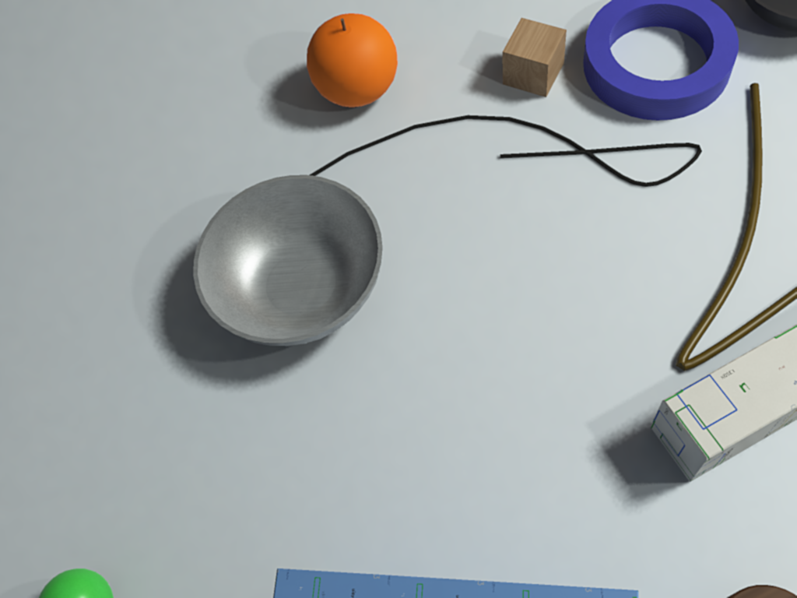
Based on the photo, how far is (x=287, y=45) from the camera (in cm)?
70.4

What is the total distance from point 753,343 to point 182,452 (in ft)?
1.242

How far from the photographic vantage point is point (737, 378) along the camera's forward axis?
0.478 metres

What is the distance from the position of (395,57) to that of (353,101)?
46 millimetres

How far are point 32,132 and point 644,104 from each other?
491 millimetres

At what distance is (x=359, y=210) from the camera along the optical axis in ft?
1.890

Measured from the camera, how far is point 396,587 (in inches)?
15.88

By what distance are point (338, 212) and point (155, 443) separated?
0.201 m

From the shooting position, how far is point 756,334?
0.541 m

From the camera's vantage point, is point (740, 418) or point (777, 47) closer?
point (740, 418)

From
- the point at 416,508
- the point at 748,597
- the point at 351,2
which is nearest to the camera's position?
the point at 748,597

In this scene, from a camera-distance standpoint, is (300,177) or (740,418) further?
(300,177)

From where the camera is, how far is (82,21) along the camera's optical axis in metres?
0.746

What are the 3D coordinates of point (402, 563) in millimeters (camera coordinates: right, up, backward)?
(3, -159, -503)

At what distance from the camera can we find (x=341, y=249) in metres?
0.599

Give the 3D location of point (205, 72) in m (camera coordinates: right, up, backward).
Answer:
(-0.162, 0.190, -0.701)

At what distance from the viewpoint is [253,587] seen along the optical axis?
507 mm
